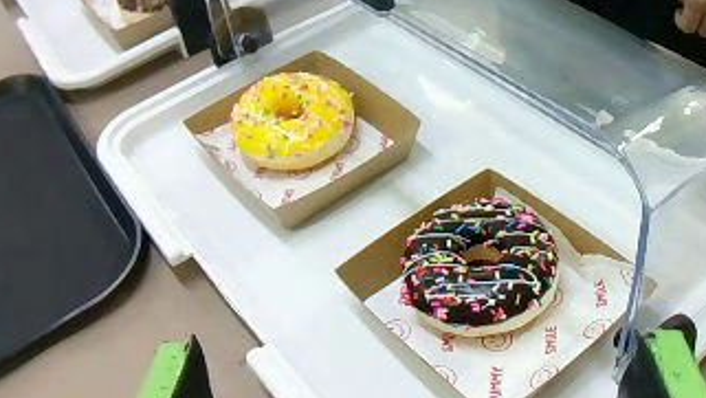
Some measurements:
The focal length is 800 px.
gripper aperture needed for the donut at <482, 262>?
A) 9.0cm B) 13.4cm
A)
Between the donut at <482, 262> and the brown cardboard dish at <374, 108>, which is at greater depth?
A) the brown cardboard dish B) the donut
A)
